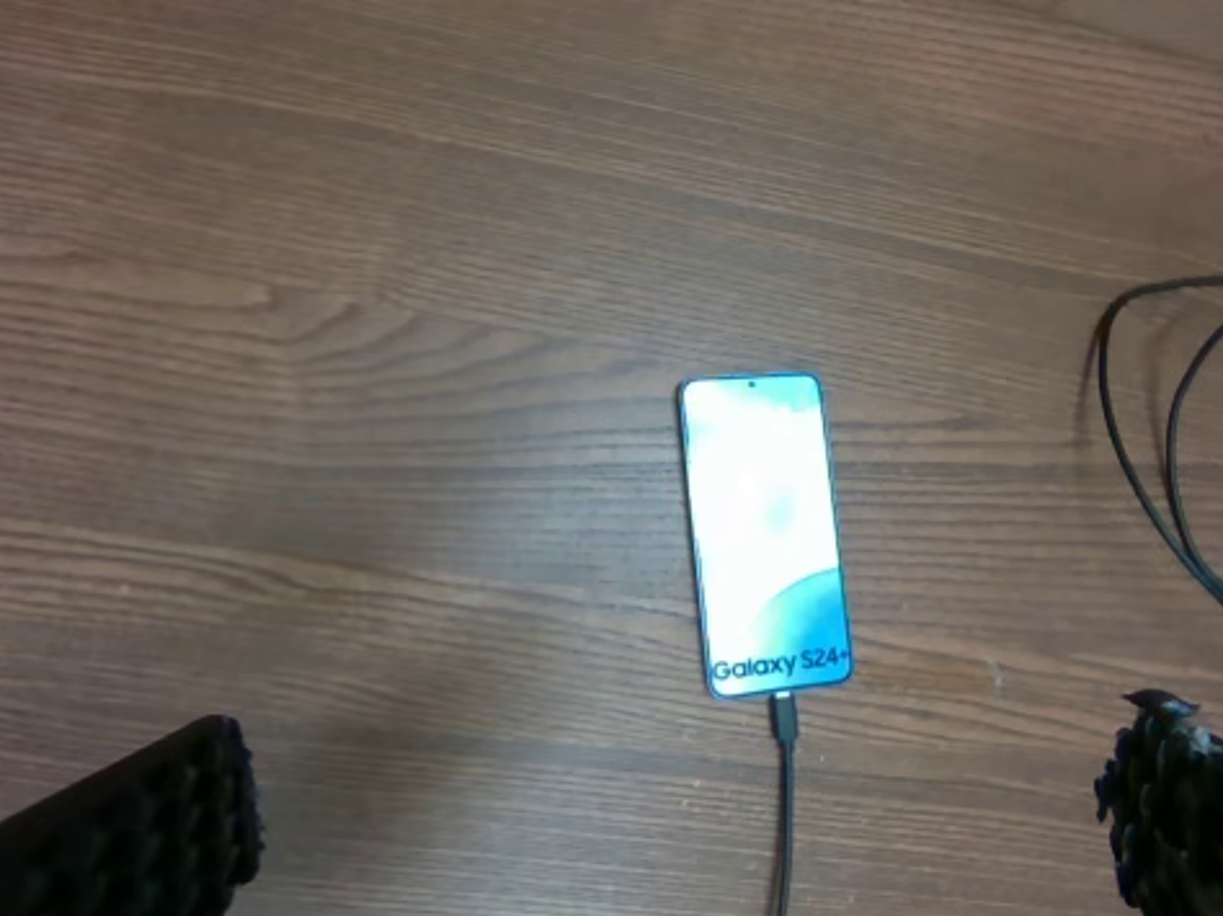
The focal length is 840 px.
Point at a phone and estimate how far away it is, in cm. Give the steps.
Position in the image: (749, 414)
Endpoints: (749, 375), (781, 691)
Span in the image = sqrt((781 - 749)^2 + (691 - 375)^2) = 318 px
Real span: about 15.7 cm
Depth = focal length * real span / span in the image = 840 * 15.7 / 318 = 41.5 cm
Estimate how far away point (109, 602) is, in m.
0.361
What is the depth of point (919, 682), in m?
0.433
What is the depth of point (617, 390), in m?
0.418
